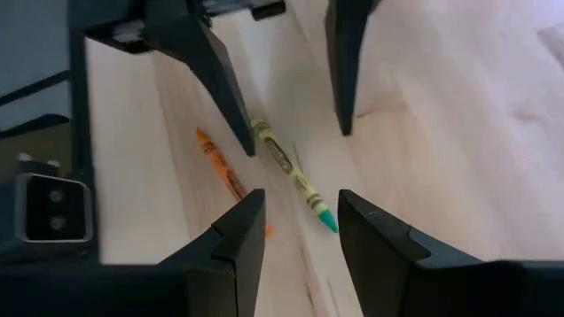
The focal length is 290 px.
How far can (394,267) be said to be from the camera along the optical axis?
0.068 meters

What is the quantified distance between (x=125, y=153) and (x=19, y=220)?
7.8cm

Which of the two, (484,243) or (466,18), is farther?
(466,18)

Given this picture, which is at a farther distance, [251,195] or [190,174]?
[190,174]

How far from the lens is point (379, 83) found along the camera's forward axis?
0.191 meters

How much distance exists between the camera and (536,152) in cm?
15.9

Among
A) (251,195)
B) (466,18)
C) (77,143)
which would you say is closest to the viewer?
(251,195)

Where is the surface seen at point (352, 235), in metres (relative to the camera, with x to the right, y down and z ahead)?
(0.022, 0.024, 0.091)

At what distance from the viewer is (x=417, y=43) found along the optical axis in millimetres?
194

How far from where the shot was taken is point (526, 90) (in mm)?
169

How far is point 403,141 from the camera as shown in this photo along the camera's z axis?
0.579 ft

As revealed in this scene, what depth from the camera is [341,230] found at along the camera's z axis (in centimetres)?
10.0

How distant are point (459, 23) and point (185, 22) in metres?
0.176

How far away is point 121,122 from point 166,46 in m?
0.124

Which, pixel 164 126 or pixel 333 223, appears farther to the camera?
pixel 164 126

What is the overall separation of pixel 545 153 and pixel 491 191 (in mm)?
36

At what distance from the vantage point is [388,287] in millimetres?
70

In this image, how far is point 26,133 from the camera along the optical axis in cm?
25.1

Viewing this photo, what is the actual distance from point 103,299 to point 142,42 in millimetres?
171

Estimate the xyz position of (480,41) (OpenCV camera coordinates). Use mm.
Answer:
(127, -75, 184)

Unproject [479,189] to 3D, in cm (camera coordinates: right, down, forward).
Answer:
(10.9, 1.7, 16.0)

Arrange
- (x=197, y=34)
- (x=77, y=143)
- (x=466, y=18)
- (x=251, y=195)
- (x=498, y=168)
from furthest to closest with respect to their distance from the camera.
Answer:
1. (x=77, y=143)
2. (x=466, y=18)
3. (x=498, y=168)
4. (x=197, y=34)
5. (x=251, y=195)

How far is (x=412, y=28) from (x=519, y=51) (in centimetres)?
6.4
